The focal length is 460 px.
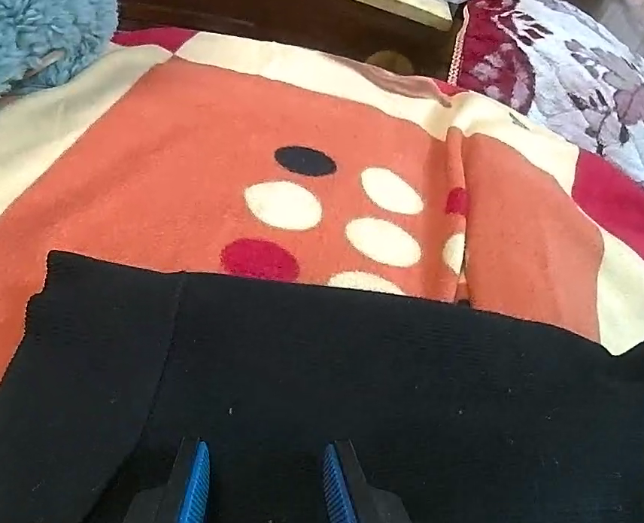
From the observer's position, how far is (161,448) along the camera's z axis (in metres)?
0.115

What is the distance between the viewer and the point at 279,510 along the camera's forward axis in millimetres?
111

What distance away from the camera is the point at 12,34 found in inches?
6.83

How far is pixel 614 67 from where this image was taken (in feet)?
1.562

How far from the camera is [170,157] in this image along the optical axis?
0.219 metres

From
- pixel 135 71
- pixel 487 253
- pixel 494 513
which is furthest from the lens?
pixel 135 71

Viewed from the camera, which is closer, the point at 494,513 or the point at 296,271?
the point at 494,513

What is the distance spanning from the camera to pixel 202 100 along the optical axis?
26.1 cm

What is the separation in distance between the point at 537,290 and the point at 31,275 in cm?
22.5

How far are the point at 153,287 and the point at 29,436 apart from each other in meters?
0.064

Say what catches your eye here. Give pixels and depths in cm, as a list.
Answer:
- black pants [420, 395]: 14.3 cm
- patterned blanket [195, 154]: 22.5 cm
- floral pillow [609, 79]: 45.6 cm
- wooden cabinet [270, 4]: 63.8 cm

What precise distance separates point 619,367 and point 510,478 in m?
0.089

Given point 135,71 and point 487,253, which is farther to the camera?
point 135,71

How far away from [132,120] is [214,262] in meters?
0.109

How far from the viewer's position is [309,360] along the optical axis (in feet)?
0.467

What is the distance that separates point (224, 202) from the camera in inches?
8.20

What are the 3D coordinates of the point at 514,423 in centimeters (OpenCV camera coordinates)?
(6.9, 5.3, 14.4)

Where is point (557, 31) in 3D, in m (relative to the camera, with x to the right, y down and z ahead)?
(0.309, -0.308, 0.493)
